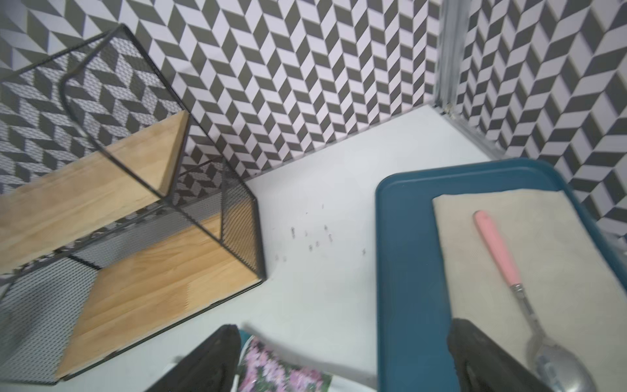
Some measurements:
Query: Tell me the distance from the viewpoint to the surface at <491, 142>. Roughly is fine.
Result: 40 cm
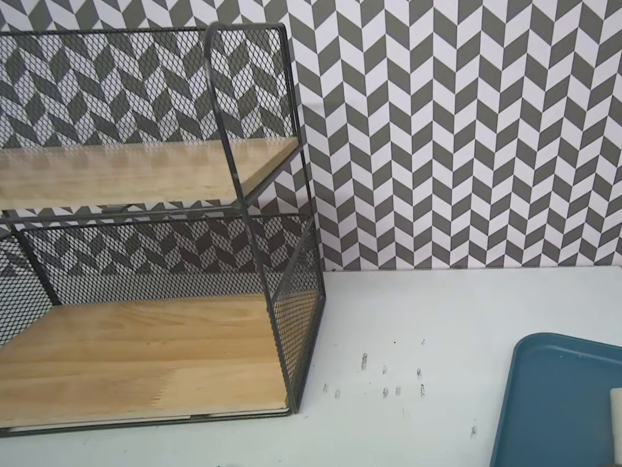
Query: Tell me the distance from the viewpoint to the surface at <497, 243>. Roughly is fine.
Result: 45 cm
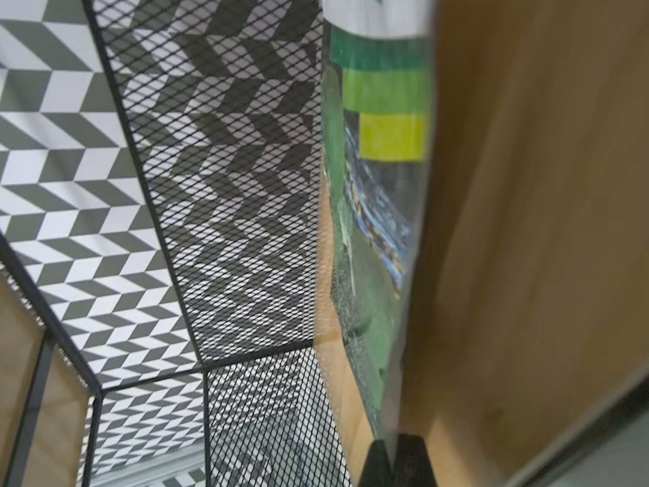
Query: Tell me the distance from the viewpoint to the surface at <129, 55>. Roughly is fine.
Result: 23 cm
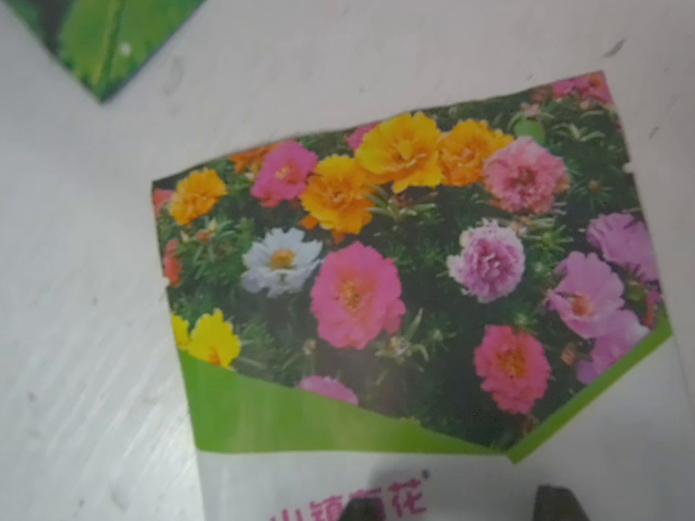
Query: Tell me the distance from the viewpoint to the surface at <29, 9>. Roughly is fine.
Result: 12 cm
